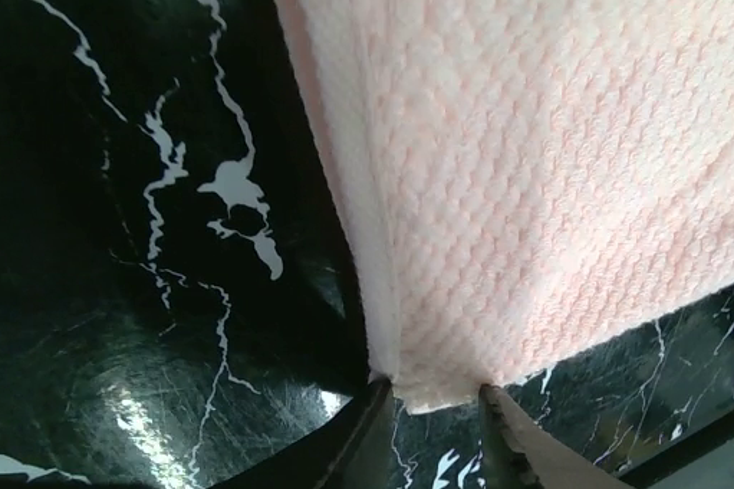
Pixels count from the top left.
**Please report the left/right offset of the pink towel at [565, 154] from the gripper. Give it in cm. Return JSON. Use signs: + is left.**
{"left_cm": -3}

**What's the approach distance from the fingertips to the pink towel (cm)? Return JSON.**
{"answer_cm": 2}

